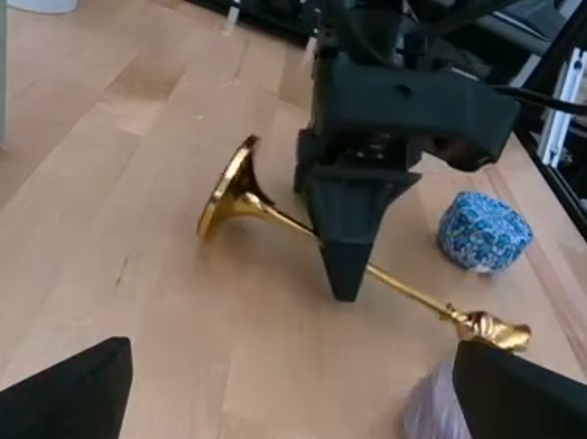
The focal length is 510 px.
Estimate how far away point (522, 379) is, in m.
0.08
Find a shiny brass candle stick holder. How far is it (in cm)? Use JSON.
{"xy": [237, 198], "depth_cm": 30.1}
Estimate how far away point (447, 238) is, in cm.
38.5
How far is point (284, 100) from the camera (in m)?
0.52
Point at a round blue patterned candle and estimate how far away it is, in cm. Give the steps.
Location: (486, 235)
Endpoints: (448, 210), (516, 258)
Size in the image = √((516 - 448)² + (258 - 210)²) = 83 px
Actual size ≈ 5.9 cm
Distance = focal length × actual size / size in the image = 510 × 5.9 / 83 = 36.3 cm
